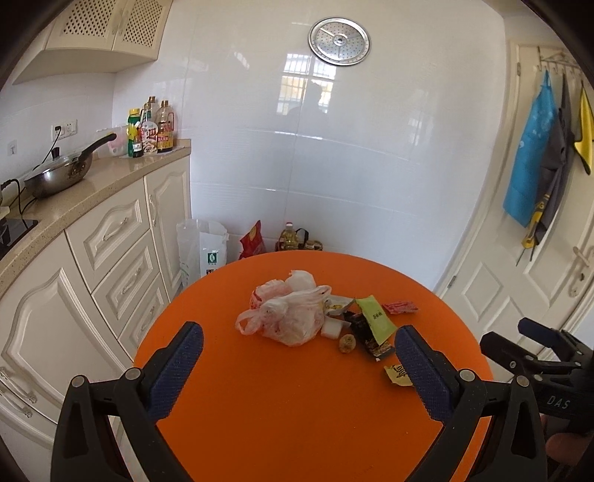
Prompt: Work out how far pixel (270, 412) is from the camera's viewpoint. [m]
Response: 0.252 metres

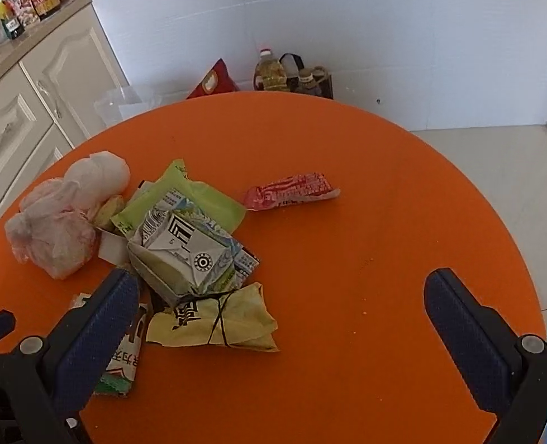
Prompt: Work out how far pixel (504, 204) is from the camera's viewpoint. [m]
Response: 1.006 metres

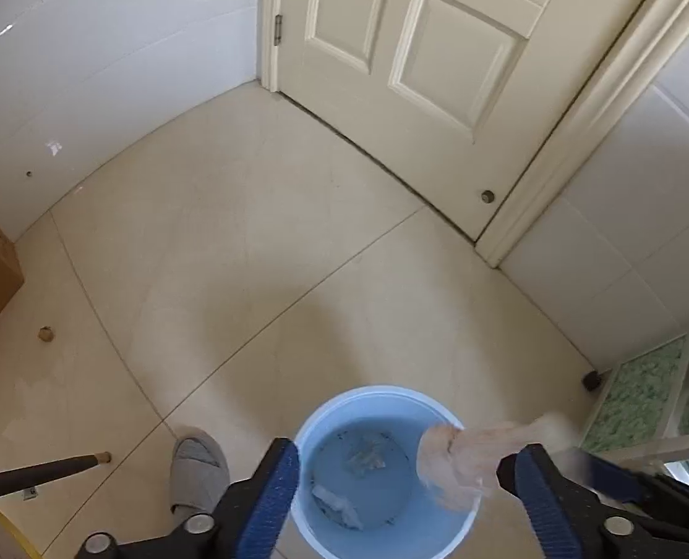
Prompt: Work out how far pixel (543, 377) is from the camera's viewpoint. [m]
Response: 0.691 metres

